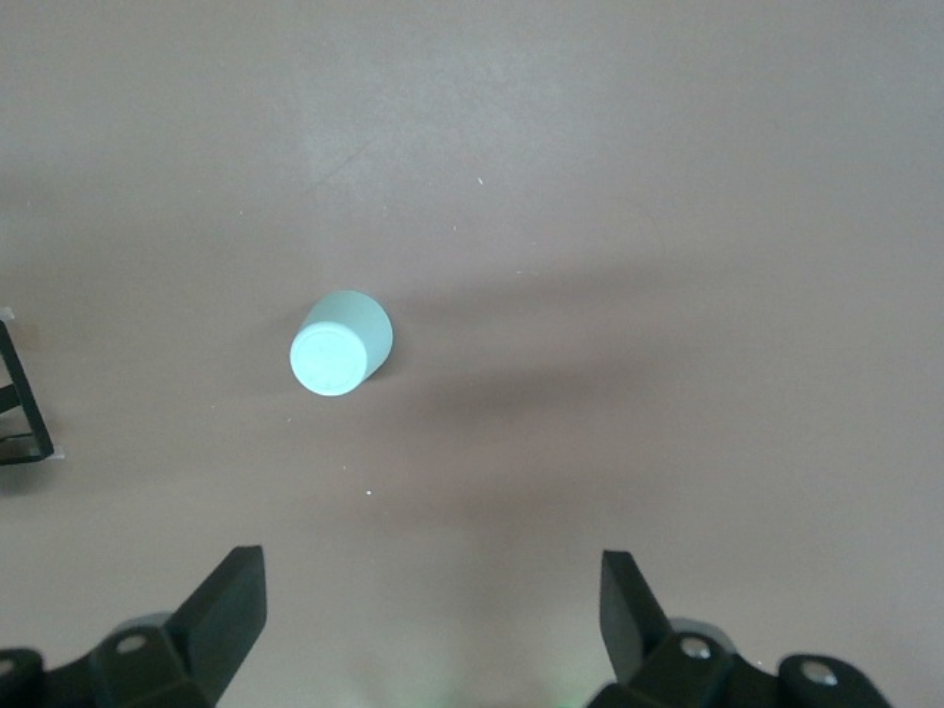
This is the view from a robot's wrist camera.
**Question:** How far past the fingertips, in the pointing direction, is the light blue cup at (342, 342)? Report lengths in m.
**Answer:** Moving straight along its axis, the tool tip reaches the level of the light blue cup at (342, 342) after 0.253 m.

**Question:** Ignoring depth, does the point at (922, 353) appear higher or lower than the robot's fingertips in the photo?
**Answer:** In the photo, the point at (922, 353) appears higher than the robot's fingertips.

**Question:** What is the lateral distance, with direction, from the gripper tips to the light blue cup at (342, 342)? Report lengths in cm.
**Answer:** Laterally, the light blue cup at (342, 342) lies away from the gripper tips by 8.2 cm left.

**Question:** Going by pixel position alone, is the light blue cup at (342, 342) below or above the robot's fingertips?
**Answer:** In the image, the light blue cup at (342, 342) is above the robot's fingertips.

